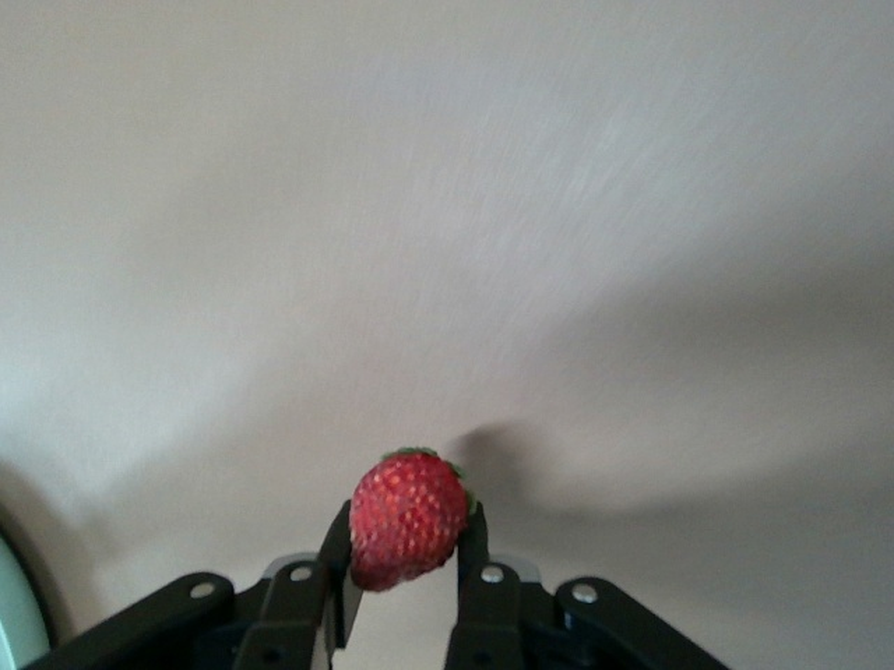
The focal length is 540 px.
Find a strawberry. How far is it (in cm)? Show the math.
Pixel: (411, 505)
Endpoints: (350, 537), (463, 489)
Apparent size = sqrt((463 - 350)^2 + (537 - 489)^2) = 123 px
True size: about 3.0 cm
Distance from the camera = focal length * true size / apparent size = 540 * 3.0 / 123 = 13.2 cm
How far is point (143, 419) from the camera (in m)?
0.235
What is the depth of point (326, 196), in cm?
17.6
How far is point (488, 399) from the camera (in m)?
0.163
